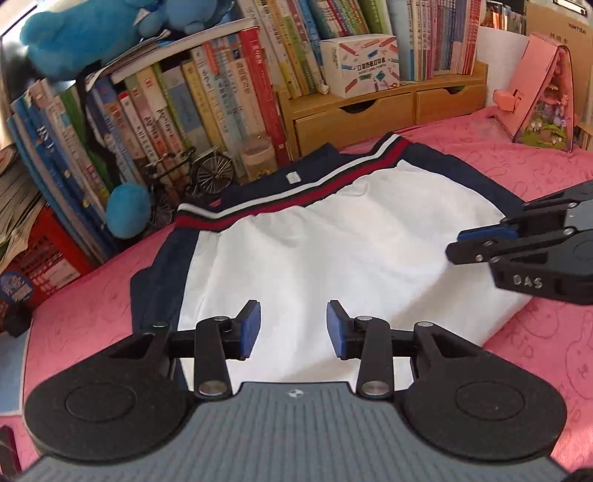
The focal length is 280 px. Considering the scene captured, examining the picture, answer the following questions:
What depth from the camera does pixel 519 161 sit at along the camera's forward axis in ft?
1.223

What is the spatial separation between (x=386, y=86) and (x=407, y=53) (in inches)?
4.11

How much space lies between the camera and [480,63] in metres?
0.434

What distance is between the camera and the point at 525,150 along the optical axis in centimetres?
38.9

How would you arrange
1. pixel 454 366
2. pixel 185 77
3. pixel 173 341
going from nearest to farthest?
pixel 454 366
pixel 173 341
pixel 185 77

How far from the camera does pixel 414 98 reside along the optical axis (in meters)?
0.419

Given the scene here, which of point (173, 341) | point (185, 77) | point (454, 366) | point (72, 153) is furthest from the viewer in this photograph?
point (185, 77)

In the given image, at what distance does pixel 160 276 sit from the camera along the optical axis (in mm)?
283

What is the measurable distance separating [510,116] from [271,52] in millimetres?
485

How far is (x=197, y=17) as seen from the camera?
0.257m

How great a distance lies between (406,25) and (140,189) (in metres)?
0.520

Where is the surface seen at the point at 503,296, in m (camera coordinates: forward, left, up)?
(0.188, -0.181, -0.048)

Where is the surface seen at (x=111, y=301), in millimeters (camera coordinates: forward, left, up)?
(315, 258, -84)

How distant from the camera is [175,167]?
369 mm

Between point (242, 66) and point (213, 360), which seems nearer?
point (213, 360)

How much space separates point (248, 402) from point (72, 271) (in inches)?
17.34

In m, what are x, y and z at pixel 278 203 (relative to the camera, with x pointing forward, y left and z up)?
(0.332, 0.022, 0.046)

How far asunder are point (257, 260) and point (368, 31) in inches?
17.40

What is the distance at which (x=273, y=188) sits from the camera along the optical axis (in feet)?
1.183

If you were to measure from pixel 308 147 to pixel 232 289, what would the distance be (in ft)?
0.860

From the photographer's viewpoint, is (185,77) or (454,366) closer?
(454,366)

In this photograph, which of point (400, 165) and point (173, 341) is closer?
point (173, 341)

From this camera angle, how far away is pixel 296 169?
0.381 meters
